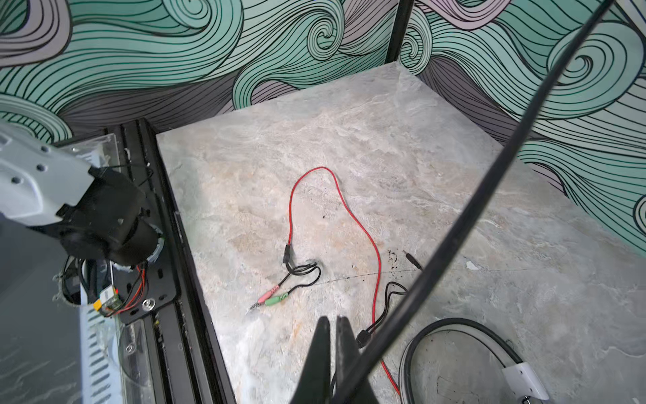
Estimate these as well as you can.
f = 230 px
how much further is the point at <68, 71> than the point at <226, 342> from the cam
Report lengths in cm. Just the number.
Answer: 9.4
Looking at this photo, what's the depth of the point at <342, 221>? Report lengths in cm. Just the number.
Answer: 42.4
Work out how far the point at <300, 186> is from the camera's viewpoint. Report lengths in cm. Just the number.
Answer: 45.9
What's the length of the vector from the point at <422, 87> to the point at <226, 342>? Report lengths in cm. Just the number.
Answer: 74.1
